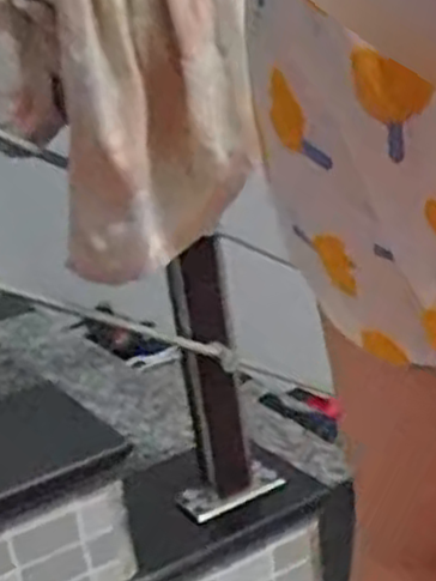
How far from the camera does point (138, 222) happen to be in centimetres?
82.6

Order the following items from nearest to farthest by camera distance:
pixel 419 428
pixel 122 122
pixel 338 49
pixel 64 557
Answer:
pixel 338 49
pixel 419 428
pixel 122 122
pixel 64 557

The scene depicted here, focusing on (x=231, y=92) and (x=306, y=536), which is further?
(x=306, y=536)

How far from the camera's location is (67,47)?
0.754 m

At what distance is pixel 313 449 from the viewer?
4.790 ft

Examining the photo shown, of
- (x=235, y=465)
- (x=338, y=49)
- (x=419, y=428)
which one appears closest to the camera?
(x=338, y=49)

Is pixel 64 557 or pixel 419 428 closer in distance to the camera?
pixel 419 428

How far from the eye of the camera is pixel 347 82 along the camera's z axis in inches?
10.60

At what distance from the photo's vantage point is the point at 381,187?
0.912 feet

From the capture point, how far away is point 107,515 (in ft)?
3.058

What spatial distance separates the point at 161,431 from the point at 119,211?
0.529 m

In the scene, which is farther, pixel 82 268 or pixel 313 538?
pixel 313 538

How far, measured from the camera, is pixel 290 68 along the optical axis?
0.281 meters

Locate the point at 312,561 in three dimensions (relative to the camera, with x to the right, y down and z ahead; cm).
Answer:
(11.4, 33.0, 109.4)

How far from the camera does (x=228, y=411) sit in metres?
1.053

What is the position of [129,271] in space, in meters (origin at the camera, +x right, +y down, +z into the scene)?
(-0.082, -0.017, 0.856)

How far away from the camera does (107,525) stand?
93.6 centimetres

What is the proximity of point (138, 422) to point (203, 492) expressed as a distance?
0.856 ft

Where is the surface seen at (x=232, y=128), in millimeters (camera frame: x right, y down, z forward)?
(13, -138, 792)

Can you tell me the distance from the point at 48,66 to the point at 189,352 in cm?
34.7

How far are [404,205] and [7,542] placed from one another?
70.2 cm

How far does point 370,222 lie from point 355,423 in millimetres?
118

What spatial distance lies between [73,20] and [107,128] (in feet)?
0.287
